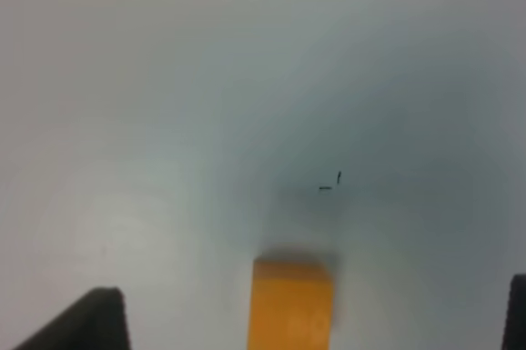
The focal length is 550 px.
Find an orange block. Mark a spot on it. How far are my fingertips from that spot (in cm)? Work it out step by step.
Where the fingertips would meet: pixel (304, 306), depth ≈ 12.0 cm
Orange block: pixel (292, 296), depth ≈ 27.6 cm
Forward = object depth − fingertip depth = 27.6 − 12.0 = 15.6 cm
Right of the fingertips ≈ -0.3 cm
Down from the fingertips ≈ 3.4 cm
Distance = √(forward² + right² + down²) = √(15.6² + (-0.3)² + 3.4²) = 16.0 cm
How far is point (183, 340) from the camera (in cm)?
31.1
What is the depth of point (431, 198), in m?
0.322
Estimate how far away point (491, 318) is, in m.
0.323
